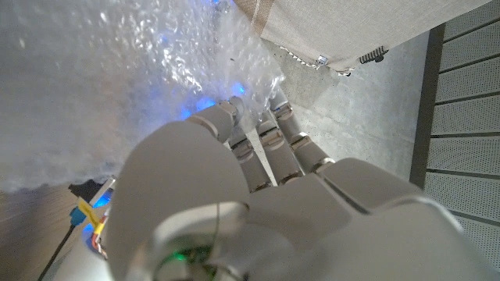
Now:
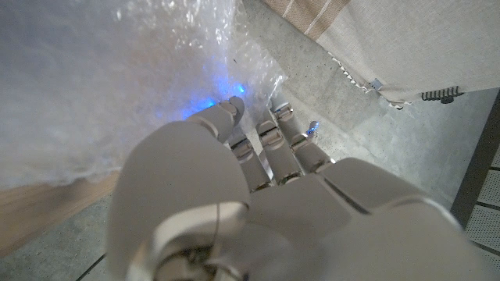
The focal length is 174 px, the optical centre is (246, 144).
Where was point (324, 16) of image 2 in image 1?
[259, 14]
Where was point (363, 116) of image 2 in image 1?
[320, 90]
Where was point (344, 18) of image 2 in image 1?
[276, 12]
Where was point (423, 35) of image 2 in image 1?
[341, 12]
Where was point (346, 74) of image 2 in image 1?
[295, 58]
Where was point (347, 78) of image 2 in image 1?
[297, 61]
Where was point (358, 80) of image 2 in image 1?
[307, 60]
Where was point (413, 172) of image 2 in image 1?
[375, 126]
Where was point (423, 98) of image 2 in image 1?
[362, 62]
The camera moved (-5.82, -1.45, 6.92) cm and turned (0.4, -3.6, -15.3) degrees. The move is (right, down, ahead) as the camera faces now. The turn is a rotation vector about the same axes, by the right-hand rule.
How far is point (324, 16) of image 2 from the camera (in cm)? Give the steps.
Same point in image 1: (259, 14)
Lens distortion: small, but non-square pixels can throw off triangulation
Estimated depth ≈ 61.8 cm
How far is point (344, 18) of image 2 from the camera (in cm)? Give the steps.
Same point in image 1: (276, 12)
Lens distortion: small, but non-square pixels can throw off triangulation
Estimated depth ≈ 58.9 cm
